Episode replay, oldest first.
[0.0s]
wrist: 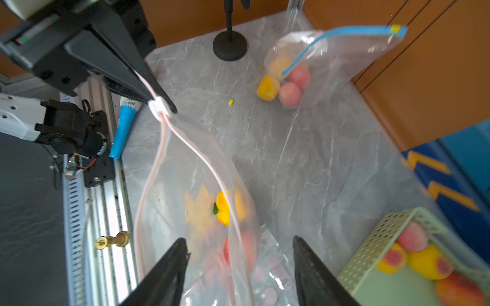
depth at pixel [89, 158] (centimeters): 44.2
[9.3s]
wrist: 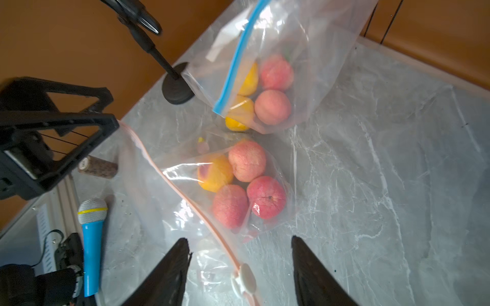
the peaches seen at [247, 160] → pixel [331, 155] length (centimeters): 14.5
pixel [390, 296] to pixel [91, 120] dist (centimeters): 39.2
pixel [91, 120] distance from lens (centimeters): 15.7
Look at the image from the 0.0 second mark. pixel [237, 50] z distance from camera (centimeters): 55.9
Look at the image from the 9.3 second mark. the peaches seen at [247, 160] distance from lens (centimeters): 28.3
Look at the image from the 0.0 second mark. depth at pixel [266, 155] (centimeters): 46.4
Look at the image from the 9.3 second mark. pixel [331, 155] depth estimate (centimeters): 29.2
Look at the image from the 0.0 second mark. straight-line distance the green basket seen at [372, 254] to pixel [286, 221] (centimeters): 17.0
